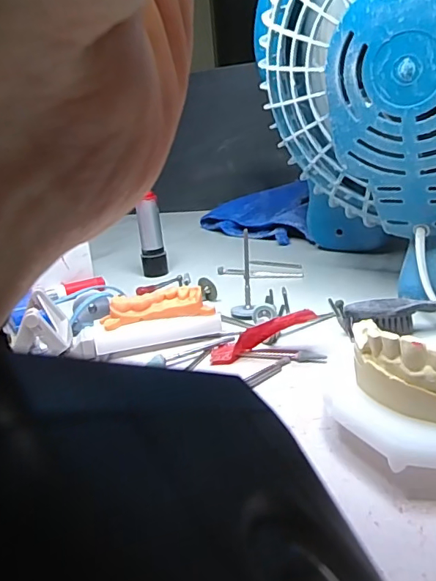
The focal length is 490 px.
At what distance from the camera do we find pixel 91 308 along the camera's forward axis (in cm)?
28.2

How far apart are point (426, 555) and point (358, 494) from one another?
0.94 inches

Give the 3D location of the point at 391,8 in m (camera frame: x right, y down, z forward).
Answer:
(0.072, -0.117, 0.200)

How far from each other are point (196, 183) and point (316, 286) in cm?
33.1

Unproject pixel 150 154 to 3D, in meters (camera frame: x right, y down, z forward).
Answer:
(-0.009, -0.018, 0.064)

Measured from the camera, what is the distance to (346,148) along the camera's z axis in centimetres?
24.2

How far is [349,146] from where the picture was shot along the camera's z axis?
0.240m

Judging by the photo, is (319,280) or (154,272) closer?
(319,280)

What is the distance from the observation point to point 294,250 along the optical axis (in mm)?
394

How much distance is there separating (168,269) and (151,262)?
15 millimetres

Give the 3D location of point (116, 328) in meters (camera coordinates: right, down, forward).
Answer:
(-0.051, 0.019, 0.242)

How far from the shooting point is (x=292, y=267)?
0.353 m

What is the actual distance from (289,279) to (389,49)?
15.5 cm

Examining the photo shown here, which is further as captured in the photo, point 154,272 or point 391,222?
point 154,272

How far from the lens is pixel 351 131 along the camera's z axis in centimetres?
23.5

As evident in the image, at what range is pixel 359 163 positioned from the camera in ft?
0.796

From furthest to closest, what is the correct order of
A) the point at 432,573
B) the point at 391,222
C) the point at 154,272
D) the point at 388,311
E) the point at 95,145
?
the point at 154,272, the point at 391,222, the point at 388,311, the point at 432,573, the point at 95,145

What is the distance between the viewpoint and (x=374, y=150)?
0.234 metres

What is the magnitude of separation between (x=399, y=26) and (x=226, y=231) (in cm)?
27.9

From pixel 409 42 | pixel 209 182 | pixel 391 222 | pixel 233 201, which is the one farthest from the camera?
pixel 209 182

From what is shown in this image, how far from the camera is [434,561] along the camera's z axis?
0.120m

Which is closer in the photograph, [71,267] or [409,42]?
[409,42]

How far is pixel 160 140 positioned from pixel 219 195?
0.547m
